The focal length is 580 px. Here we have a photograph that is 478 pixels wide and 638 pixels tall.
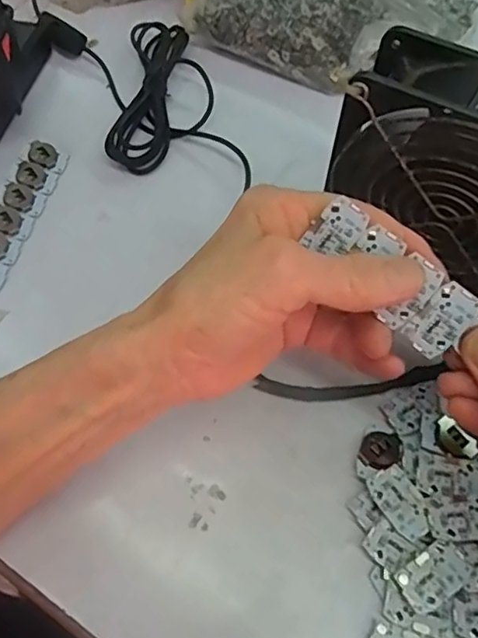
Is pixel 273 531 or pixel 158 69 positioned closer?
pixel 273 531

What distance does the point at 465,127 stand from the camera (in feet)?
0.76

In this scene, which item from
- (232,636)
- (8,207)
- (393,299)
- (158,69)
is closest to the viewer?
(393,299)

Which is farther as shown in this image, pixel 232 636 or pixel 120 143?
pixel 120 143

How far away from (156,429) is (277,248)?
0.12 meters

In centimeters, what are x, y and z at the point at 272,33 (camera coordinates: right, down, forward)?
(2.3, -19.4, 38.3)

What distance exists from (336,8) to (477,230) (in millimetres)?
207

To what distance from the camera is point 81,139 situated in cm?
37.4

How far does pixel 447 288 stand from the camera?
23.3 centimetres

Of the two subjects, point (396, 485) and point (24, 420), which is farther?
point (396, 485)

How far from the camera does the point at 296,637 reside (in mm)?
250

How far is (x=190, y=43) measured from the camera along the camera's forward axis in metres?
0.41

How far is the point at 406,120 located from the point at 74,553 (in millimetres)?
236

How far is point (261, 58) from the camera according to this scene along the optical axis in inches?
15.64

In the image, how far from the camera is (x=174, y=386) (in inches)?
9.03

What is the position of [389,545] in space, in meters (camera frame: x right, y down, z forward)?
(0.063, 0.095, 0.261)

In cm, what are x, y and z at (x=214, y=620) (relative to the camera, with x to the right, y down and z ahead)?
(-1.1, 12.4, 25.3)

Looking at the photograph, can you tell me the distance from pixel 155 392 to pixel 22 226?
16.7cm

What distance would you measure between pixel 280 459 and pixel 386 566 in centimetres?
6.1

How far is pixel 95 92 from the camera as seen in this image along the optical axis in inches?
15.59

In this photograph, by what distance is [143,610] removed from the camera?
0.834 feet

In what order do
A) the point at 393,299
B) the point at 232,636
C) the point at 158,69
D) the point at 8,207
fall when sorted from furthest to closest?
1. the point at 158,69
2. the point at 8,207
3. the point at 232,636
4. the point at 393,299

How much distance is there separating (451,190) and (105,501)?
20.9 centimetres
